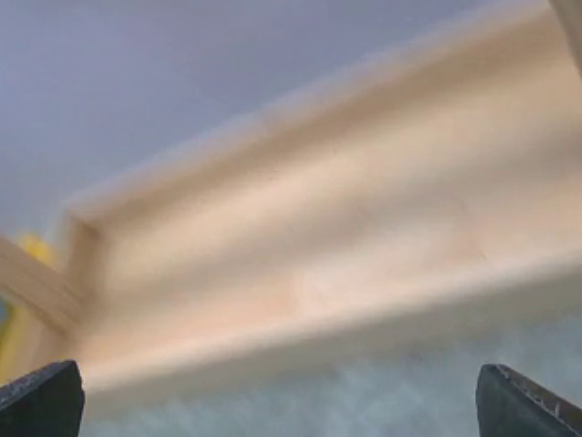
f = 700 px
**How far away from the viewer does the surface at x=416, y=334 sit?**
about 42.8 cm

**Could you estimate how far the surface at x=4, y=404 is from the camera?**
about 11.5 cm

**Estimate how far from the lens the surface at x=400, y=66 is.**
about 56.3 cm

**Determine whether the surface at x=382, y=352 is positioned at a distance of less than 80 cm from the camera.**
yes

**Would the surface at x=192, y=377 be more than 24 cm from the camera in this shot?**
yes

